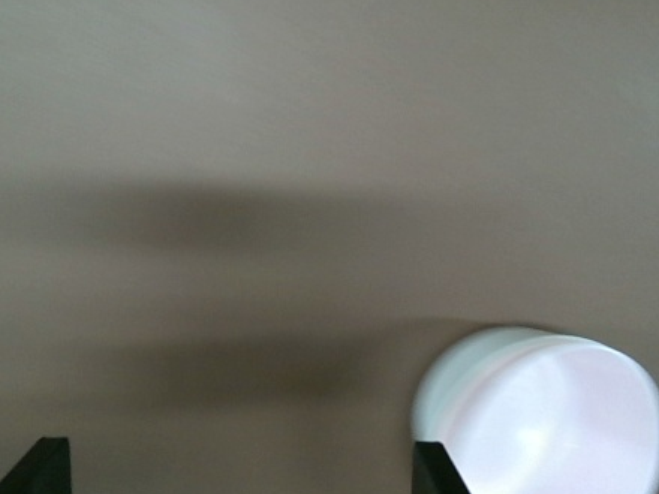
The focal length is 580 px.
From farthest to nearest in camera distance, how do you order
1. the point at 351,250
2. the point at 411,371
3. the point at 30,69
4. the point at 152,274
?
1. the point at 411,371
2. the point at 351,250
3. the point at 152,274
4. the point at 30,69

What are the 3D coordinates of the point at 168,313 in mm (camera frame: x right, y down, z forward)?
(-78, 32, 277)

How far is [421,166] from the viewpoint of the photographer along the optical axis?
0.291m

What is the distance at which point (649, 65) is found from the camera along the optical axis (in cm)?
30.7

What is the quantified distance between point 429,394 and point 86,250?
18.6 centimetres

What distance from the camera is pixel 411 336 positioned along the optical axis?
31.1cm

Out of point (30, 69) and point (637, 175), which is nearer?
point (30, 69)

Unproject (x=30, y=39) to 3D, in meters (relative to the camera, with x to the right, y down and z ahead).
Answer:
(-0.128, -0.089, 0.236)

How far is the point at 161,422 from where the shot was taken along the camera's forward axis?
289mm

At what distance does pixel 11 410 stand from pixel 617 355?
30.8 cm

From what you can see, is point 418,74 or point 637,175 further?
point 637,175

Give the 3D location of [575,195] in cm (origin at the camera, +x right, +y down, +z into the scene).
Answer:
(12.8, -2.7, 31.4)

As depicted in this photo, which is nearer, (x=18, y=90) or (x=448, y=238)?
(x=18, y=90)

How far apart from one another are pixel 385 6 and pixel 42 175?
17.5 centimetres

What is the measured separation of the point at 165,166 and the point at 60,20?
7.7cm

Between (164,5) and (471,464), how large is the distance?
0.280 m

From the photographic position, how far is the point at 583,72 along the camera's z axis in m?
0.299

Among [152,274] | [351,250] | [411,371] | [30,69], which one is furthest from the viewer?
[411,371]

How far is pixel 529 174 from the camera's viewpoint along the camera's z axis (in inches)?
12.02

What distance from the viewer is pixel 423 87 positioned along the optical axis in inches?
11.09

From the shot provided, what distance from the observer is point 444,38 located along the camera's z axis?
0.914 feet

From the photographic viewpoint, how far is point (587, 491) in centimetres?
34.1

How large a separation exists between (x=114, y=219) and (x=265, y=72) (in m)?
0.097
